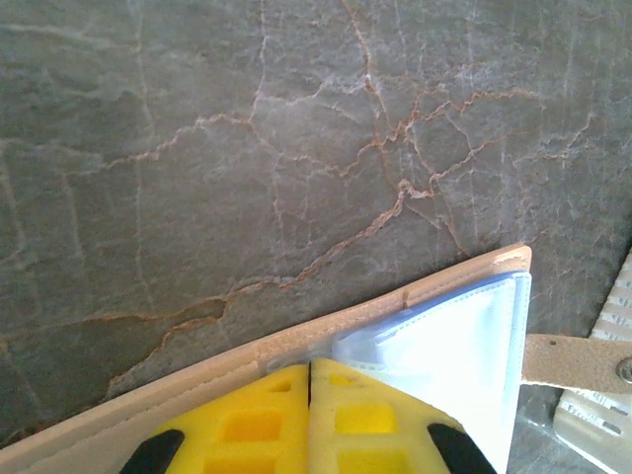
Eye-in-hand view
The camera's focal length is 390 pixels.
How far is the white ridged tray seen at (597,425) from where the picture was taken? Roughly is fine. 0.17 metres
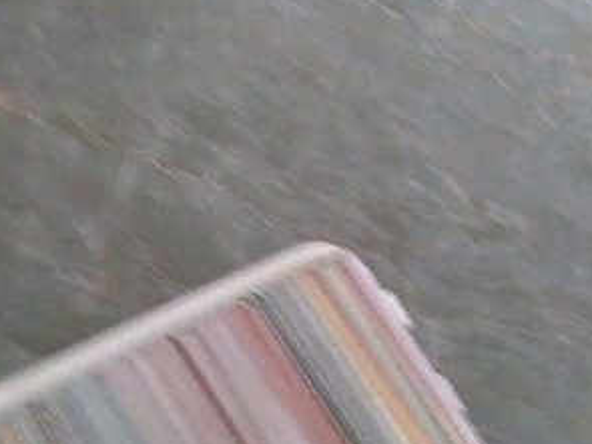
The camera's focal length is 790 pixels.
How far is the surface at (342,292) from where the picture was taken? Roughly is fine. 0.26 metres
